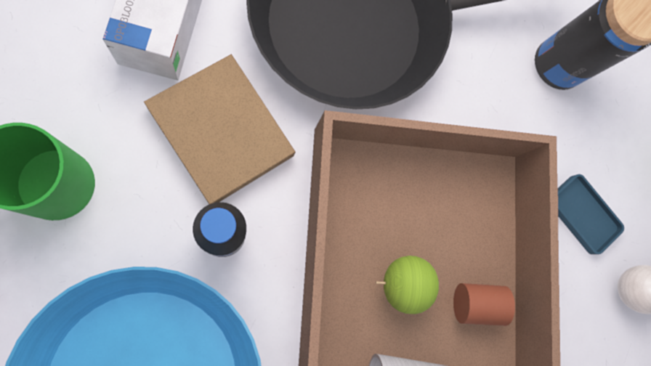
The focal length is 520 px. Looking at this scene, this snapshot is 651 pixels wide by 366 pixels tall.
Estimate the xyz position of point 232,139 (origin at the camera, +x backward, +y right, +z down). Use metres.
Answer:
(-0.559, -0.101, -0.048)

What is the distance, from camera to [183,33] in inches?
21.64

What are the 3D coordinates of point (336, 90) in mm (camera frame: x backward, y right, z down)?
(-610, 12, -110)

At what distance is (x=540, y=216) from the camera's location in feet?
1.866

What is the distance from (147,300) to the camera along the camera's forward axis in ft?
1.767

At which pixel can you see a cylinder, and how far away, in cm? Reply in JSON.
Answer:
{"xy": [483, 304], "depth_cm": 55.3}

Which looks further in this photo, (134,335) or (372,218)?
(372,218)

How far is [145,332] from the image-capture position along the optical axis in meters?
0.533

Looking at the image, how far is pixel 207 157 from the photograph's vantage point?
1.809 feet

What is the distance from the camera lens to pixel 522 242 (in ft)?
1.976

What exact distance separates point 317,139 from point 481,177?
0.690 feet

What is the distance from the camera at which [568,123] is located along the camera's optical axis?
0.658m

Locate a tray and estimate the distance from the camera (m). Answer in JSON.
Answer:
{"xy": [588, 215], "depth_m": 0.639}

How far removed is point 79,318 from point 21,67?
0.910 ft

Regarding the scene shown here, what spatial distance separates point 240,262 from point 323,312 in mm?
106

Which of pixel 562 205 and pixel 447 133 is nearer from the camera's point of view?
pixel 447 133

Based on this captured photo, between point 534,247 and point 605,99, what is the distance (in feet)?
0.803

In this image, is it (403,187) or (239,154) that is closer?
(239,154)

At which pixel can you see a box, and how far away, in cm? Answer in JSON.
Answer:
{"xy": [220, 129], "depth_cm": 55.9}

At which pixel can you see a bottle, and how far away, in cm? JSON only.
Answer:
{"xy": [219, 229], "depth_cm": 44.6}

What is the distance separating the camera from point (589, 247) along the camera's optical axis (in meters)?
0.623
